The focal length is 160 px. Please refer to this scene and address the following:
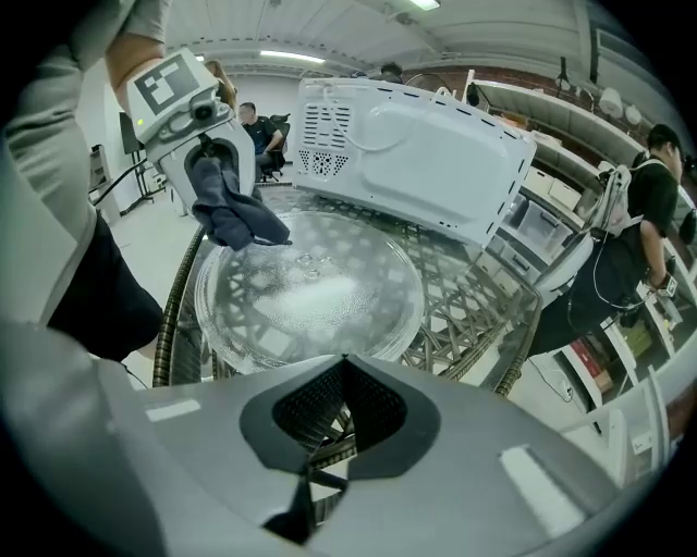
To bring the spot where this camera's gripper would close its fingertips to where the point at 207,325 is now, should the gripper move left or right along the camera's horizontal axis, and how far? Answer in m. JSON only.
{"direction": "left", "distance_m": 0.118}

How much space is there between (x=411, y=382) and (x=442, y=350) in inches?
4.39

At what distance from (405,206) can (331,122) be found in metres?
0.214

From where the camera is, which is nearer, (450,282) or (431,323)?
(431,323)

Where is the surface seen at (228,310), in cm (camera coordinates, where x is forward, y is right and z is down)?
(14.0, -11.8, 3.6)

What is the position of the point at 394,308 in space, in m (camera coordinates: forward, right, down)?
(0.174, 0.052, 0.038)

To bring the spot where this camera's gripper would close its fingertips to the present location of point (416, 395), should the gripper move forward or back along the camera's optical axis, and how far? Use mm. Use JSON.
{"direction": "back", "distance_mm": 46}

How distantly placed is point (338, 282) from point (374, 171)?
213 millimetres

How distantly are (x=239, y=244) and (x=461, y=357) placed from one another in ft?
0.860

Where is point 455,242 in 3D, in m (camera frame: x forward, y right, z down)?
(0.362, 0.270, -0.080)

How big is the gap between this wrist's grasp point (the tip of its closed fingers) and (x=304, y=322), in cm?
5.7

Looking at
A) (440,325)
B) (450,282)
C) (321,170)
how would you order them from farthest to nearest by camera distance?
(321,170) → (450,282) → (440,325)

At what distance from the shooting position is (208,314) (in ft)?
0.406

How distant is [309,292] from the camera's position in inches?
6.95

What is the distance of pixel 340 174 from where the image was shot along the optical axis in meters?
0.298

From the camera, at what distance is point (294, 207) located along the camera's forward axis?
0.330 metres

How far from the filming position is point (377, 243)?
246 millimetres

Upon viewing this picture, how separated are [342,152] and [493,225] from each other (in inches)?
12.87

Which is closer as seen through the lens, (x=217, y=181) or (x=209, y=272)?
(x=217, y=181)

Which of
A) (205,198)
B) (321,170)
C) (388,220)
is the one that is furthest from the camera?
(388,220)

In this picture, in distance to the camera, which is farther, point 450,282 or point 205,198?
point 450,282

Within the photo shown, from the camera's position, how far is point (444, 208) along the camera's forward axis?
259 millimetres

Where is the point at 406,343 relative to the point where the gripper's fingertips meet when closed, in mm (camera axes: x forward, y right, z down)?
(25, 59, 7)

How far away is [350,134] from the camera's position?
0.241 metres

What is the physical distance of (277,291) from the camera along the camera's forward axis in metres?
0.170

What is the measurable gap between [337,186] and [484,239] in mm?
326

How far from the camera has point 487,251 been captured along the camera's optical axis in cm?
35.4
